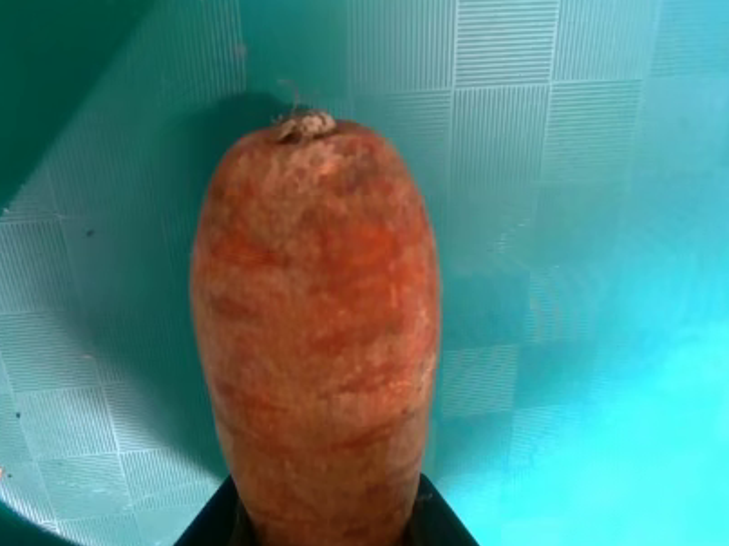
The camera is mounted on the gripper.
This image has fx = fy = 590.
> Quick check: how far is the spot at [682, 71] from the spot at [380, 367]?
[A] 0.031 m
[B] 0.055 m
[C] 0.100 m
[B] 0.055 m
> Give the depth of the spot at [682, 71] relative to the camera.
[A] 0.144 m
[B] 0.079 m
[B] 0.079 m
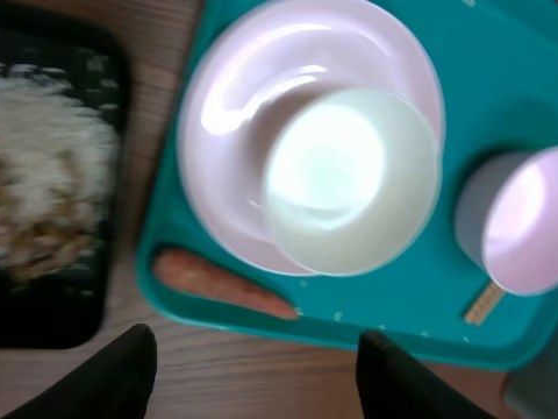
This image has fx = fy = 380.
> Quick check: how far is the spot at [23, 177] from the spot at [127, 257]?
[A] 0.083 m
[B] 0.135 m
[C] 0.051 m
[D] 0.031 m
[A] 0.083 m
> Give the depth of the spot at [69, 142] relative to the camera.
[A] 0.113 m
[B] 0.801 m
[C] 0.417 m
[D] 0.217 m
[D] 0.217 m
